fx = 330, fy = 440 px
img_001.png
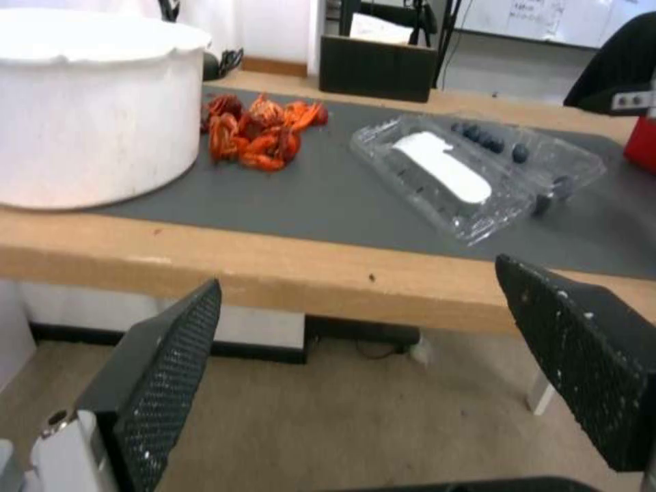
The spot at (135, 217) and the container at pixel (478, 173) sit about 31.5 cm from each other.
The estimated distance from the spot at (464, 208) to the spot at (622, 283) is 12.8 cm.
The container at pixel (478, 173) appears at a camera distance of 33.1 cm.
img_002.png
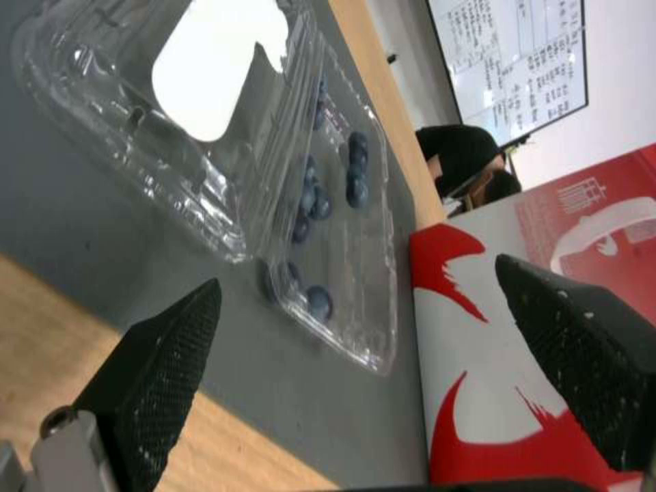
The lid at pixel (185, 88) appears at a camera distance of 13.5 cm.
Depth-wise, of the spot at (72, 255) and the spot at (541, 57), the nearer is the spot at (72, 255).
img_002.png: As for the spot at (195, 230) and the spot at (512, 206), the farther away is the spot at (512, 206).
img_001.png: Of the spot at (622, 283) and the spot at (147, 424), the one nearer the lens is the spot at (147, 424).
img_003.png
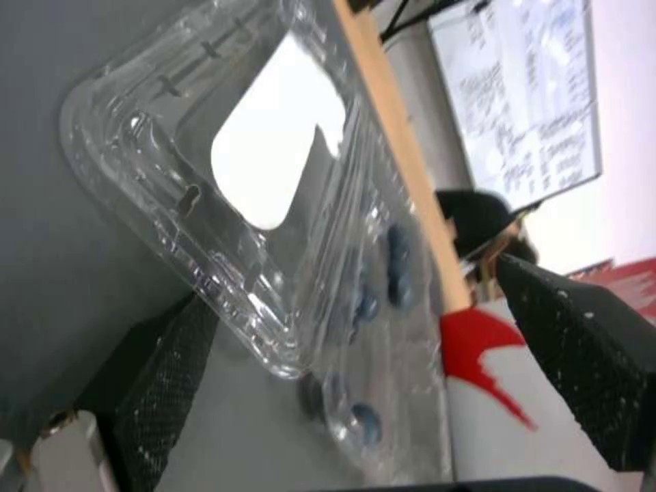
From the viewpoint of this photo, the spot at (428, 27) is 229.9 cm away.
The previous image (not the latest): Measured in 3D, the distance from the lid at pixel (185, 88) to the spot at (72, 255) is 6.3 cm.
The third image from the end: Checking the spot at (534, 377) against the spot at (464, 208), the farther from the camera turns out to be the spot at (534, 377).
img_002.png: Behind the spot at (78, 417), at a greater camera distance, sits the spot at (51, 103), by 4.8 cm.
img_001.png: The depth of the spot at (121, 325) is 114.9 cm.
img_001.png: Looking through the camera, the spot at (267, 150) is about 35.0 cm away.
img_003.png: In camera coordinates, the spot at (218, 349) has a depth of 12.0 cm.
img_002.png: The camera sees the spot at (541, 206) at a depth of 38.5 cm.
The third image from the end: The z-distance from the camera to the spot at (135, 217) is 26.6 cm.
